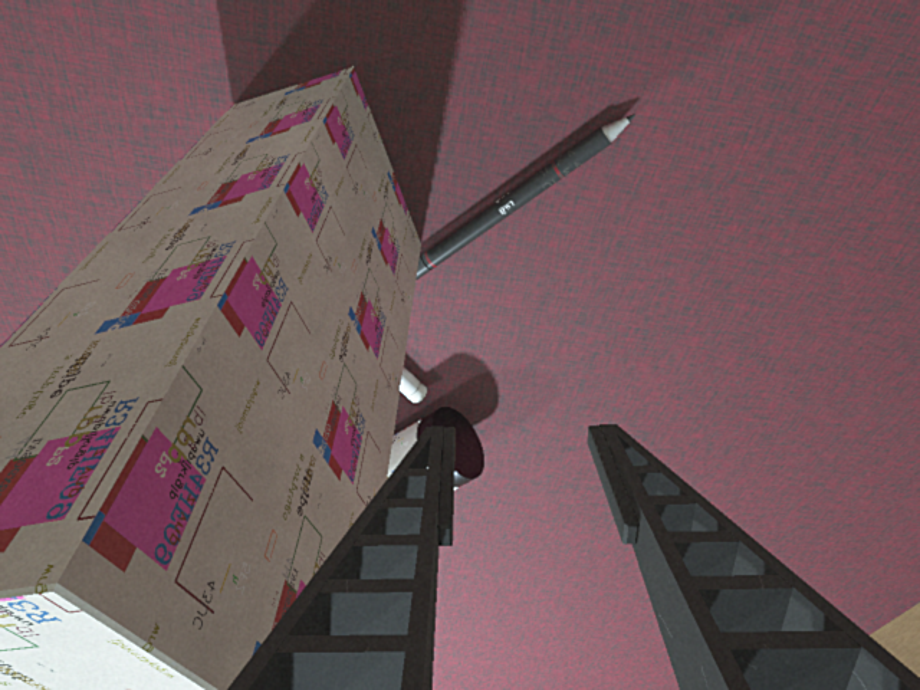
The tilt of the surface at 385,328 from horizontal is 90 deg.
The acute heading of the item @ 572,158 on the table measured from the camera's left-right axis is 39 deg.
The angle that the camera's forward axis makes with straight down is 41 deg.
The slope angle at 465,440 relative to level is 90 deg.
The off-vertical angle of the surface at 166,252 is 0 deg.
